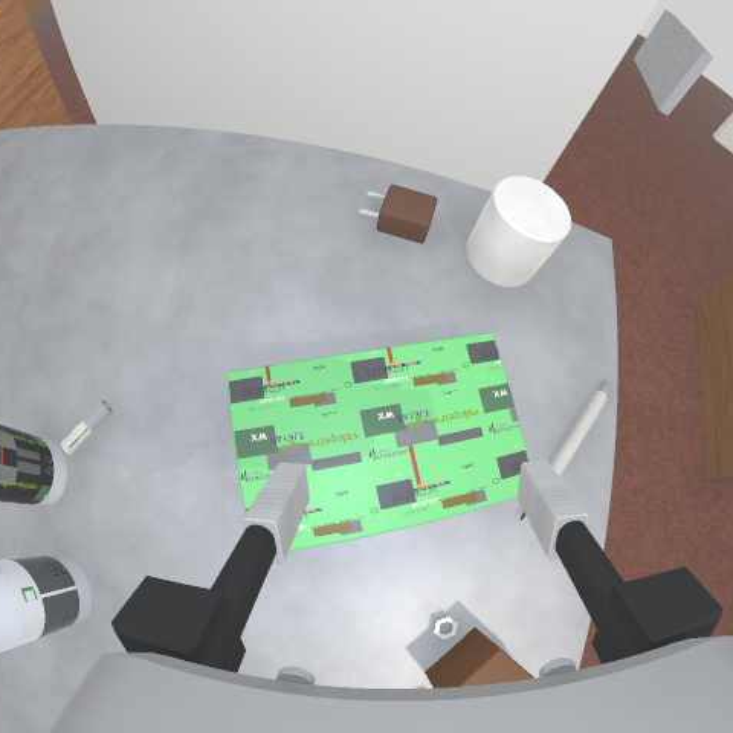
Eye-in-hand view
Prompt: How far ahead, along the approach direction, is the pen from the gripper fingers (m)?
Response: around 0.12 metres

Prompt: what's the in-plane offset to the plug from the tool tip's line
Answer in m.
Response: left by 0.00 metres and up by 0.11 metres

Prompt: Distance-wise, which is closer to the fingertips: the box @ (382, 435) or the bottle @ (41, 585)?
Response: the box

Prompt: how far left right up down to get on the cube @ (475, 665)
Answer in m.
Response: right by 0.03 metres and down by 0.12 metres

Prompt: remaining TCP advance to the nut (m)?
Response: around 0.05 metres

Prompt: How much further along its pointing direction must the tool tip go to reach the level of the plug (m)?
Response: around 0.16 metres

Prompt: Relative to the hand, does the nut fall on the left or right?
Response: right

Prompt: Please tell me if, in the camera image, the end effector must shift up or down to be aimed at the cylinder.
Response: up

